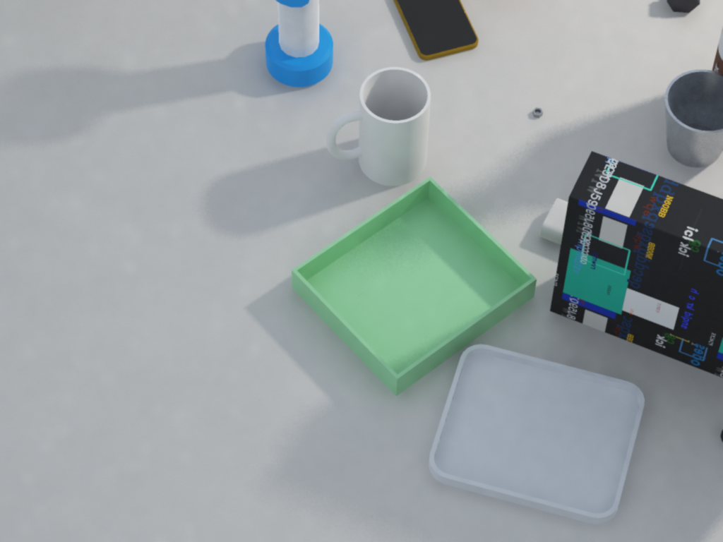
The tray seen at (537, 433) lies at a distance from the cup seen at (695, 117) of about 0.4 metres.
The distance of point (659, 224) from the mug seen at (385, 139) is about 0.3 metres.
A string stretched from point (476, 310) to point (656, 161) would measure 0.3 metres.
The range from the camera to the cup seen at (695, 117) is 2.2 metres.
